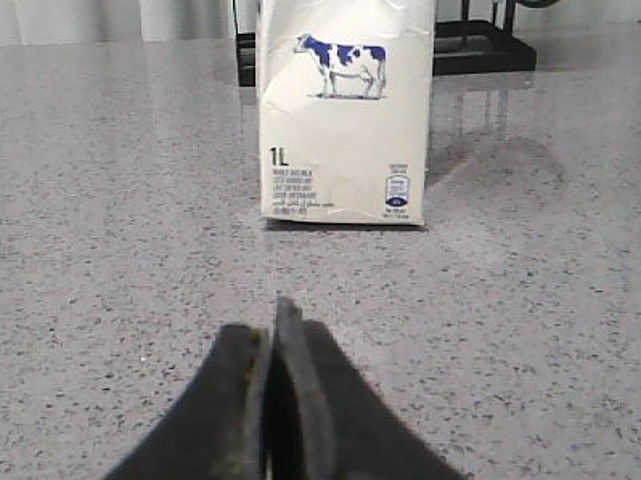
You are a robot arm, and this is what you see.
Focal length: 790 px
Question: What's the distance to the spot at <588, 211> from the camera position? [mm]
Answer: ~372 mm

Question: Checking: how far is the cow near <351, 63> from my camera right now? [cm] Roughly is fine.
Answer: ~32 cm

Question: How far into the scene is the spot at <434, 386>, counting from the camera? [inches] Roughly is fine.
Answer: ~10 in

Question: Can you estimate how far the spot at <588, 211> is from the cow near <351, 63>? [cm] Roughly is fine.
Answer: ~13 cm

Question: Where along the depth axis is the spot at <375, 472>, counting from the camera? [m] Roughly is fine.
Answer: ~0.08 m

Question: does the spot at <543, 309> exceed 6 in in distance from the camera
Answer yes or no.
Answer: Yes

